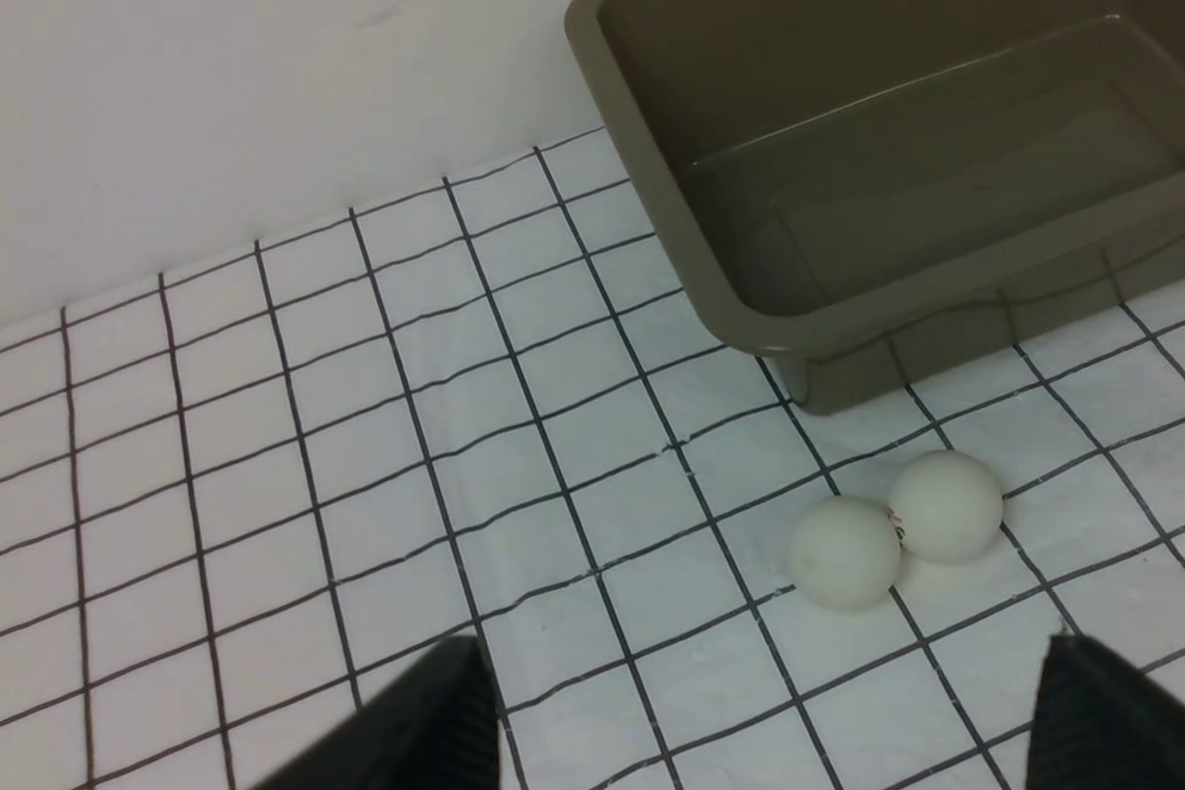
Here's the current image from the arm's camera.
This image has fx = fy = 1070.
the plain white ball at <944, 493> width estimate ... 4 cm
